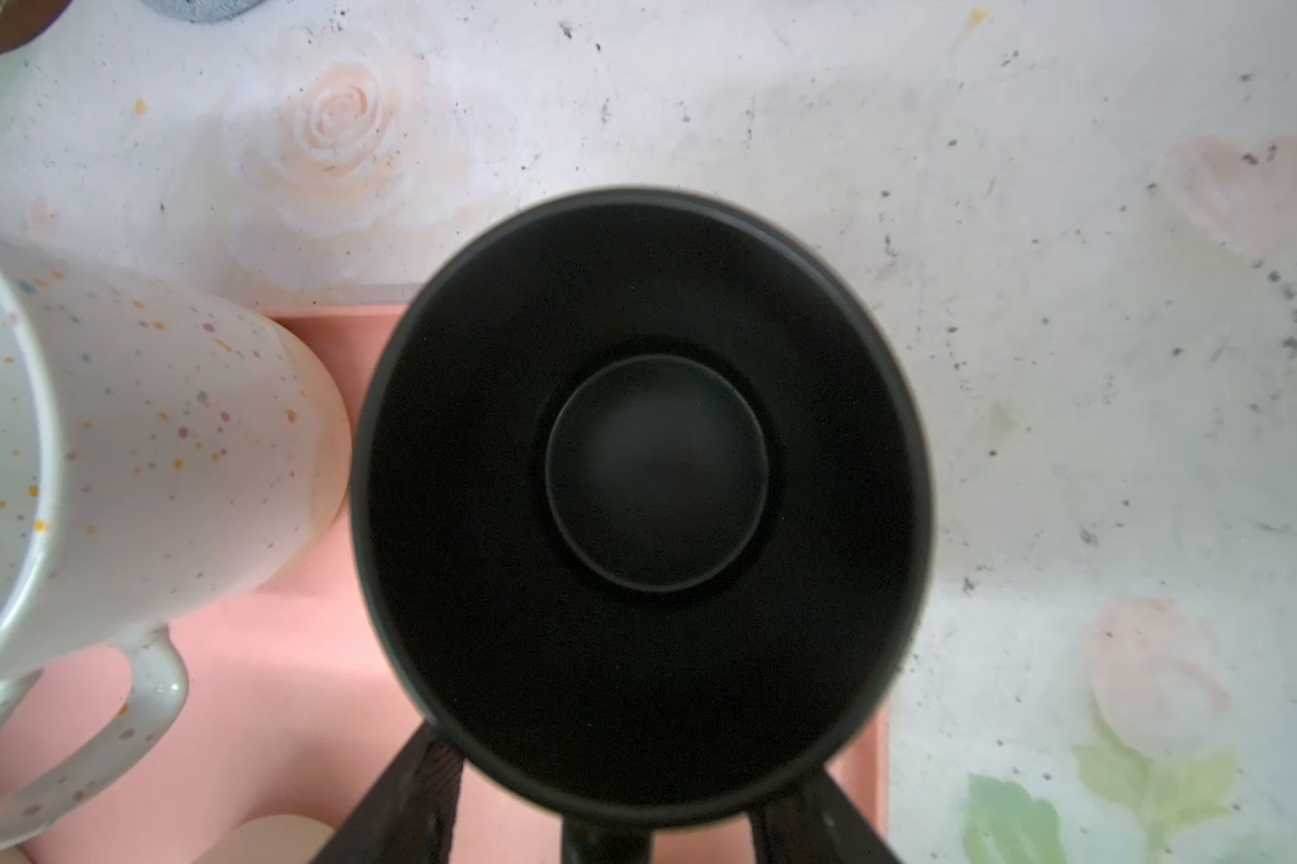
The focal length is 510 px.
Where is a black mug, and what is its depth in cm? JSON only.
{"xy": [644, 481], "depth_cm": 16.0}
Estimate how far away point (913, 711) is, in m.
0.155
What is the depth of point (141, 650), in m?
0.140
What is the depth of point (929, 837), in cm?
15.4
